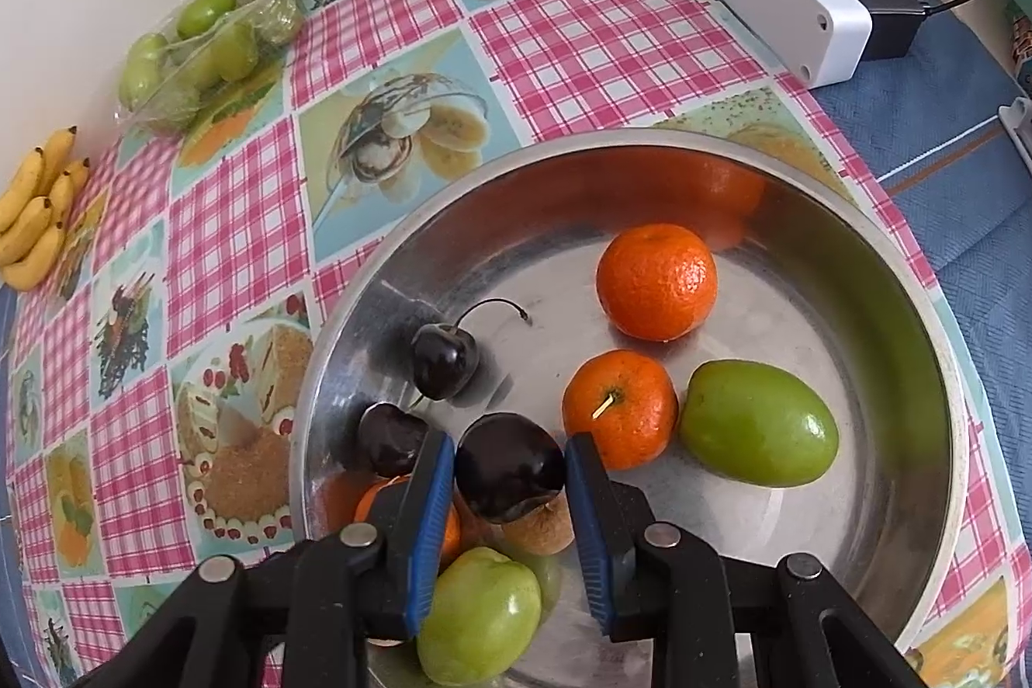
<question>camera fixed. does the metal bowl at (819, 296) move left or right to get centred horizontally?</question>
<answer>left</answer>
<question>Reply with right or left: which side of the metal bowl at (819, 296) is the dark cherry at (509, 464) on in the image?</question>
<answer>left</answer>
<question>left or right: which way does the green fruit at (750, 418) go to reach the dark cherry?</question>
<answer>left</answer>
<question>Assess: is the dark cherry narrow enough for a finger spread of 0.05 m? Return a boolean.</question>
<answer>true</answer>
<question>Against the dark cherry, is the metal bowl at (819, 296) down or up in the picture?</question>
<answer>up</answer>
